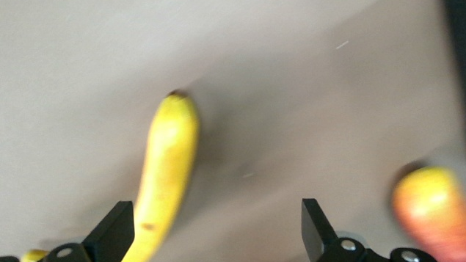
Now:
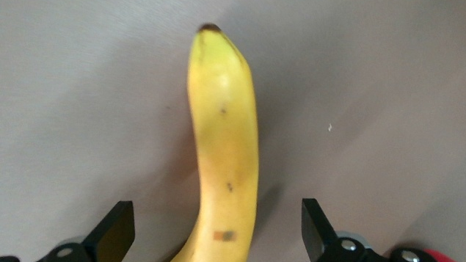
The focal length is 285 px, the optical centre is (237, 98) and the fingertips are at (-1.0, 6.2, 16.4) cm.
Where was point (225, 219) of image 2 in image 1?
[152, 216]
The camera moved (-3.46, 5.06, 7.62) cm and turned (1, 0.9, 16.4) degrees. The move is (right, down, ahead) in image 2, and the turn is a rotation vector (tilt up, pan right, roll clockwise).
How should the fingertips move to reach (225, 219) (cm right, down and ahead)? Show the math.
In image 1: (152, 216)
Lens distortion: small
Corrected for the turn = (152, 216) rotated by (-1, -0.9, -16.4) degrees = (184, 242)
Shift in x = 184 − 225 = -41 px
Pixels from centre = 184 − 237 = -53 px
Depth = (focal length × move right − pixels from centre × move ahead) / shift = (285 × (-3.46) − (-53) × 7.62) / (-41) = (-986.1 − (-403.86)) / (-41) = -582.24 / (-41) = 14.2 cm
Right of the camera = (x − centre x) × depth / focal length = (225 − 237) × 14.2 / 285 = -0.6 cm
Down from the camera = (y − centre y) × depth / focal length = (219 − 98) × 14.2 / 285 = 6.0 cm
Offset = (right, down, depth) − fingertips = (-0.6, 6.0, 14.2) − (-1.0, 6.2, 16.4) = (0.4, -0.2, -2.2) cm
If I closed now, would that point be between the fingertips? yes
